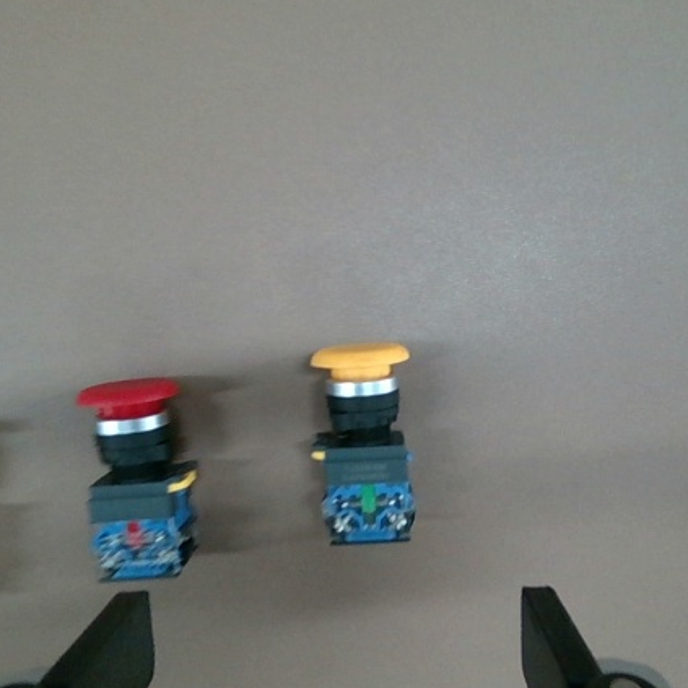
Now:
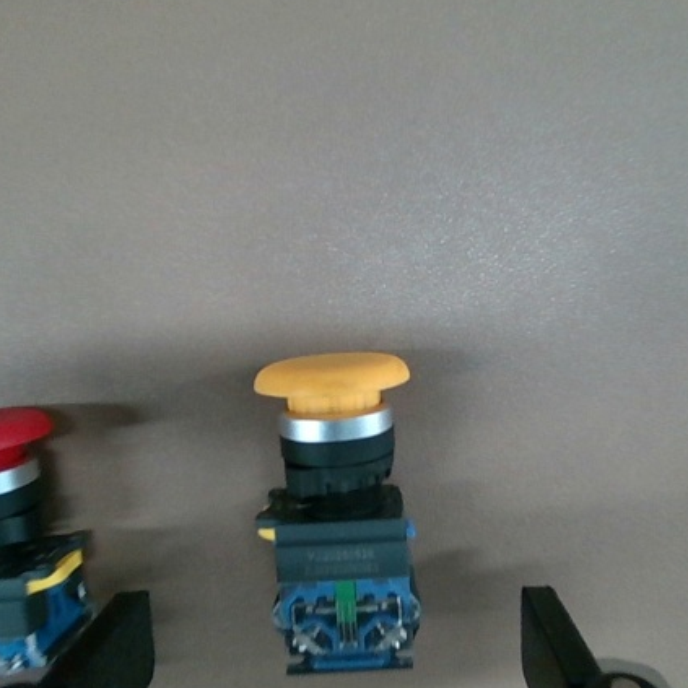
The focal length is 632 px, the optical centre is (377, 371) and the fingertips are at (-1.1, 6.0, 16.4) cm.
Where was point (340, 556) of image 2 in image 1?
[365, 468]
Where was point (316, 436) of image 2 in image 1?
[350, 393]
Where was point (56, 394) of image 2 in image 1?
[179, 369]
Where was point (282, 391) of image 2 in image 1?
[328, 364]
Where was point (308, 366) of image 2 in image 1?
[344, 349]
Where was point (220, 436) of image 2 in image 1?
[285, 397]
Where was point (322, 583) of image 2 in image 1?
[354, 485]
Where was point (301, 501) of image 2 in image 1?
[341, 434]
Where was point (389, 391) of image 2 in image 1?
[396, 365]
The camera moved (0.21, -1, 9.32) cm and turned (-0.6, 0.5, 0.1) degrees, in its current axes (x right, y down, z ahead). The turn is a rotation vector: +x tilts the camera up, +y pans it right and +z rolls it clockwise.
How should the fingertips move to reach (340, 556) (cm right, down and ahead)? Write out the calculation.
Match in image 1: (365, 468)
Lens distortion: small
Without the rotation = (365, 468) rotated by (0.6, -0.5, -0.1) degrees = (360, 461)
Disparity in y = 461 - 556 = -95 px
Pixels from centre = 461 - 371 = 90 px
Depth = (focal length * move down - pixels from centre * move ahead) / disparity = (632 * (-1) - 90 * 9.32) / (-95) = (-632 - 838.8) / (-95) = -1470.8 / (-95) = 15.5 cm
Right of the camera = (x - centre x) * depth / focal length = (340 - 377) * 15.5 / 632 = -0.9 cm
Down from the camera = (y - centre y) * depth / focal length = (556 - 371) * 15.5 / 632 = 4.5 cm
From the fingertips = (right, down, depth) - fingertips = (-0.9, 4.5, 15.5) - (-1.1, 6.0, 16.4) = (0.2, -1.5, -0.9) cm
Between the fingers? maybe
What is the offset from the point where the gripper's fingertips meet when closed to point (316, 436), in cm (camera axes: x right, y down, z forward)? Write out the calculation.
Match in image 1: (350, 393)
Lens distortion: small
Without the rotation = (350, 393) rotated by (0.6, -0.5, -0.1) degrees = (345, 386)
Disparity in y = 386 - 436 = -50 px
Pixels from centre = 386 - 371 = 15 px
Depth = (focal length * move down - pixels from centre * move ahead) / disparity = (632 * (-1) - 15 * 9.32) / (-50) = (-632 - 139.8) / (-50) = -771.8 / (-50) = 15.4 cm
Right of the camera = (x - centre x) * depth / focal length = (316 - 377) * 15.4 / 632 = -1.5 cm
Down from the camera = (y - centre y) * depth / focal length = (436 - 371) * 15.4 / 632 = 1.6 cm
From the fingertips = (right, down, depth) - fingertips = (-1.5, 1.6, 15.4) - (-1.1, 6.0, 16.4) = (-0.4, -4.4, -1.0) cm
Between the fingers? no
